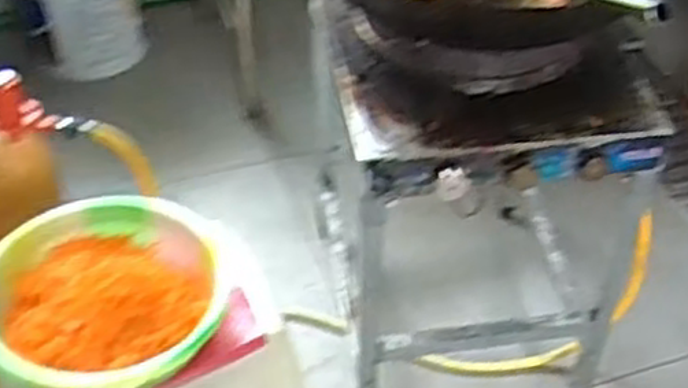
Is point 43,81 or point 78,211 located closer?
point 78,211

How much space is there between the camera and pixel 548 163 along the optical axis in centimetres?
131.5

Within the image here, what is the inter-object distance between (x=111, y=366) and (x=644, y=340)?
102.9 centimetres

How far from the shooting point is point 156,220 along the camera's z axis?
1.29 meters

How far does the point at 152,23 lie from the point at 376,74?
54.31 inches

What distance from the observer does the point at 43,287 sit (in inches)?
47.97

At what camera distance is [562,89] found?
138.0 centimetres

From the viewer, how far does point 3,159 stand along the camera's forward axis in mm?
1414

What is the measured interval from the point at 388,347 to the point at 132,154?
0.51 metres

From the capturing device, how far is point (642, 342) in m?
1.75

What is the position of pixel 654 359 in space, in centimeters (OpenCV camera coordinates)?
(57.9, 30.9, 174.6)

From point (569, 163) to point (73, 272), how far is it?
657 mm

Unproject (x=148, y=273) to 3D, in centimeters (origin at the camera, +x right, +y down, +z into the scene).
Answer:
(-24.3, 10.0, 123.8)

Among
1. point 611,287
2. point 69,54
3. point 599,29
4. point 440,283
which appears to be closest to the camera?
point 599,29

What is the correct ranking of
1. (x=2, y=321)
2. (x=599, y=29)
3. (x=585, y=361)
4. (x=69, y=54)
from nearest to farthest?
(x=2, y=321), (x=599, y=29), (x=585, y=361), (x=69, y=54)

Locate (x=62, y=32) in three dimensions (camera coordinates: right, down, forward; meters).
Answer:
(-0.647, -0.372, 2.335)

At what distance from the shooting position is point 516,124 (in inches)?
56.08

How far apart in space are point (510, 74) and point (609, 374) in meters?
0.66

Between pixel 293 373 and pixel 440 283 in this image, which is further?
pixel 440 283

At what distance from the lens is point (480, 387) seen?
1.76 metres

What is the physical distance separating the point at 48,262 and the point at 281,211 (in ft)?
2.98

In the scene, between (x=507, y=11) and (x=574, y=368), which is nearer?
(x=507, y=11)

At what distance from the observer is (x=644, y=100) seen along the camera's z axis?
4.340 ft
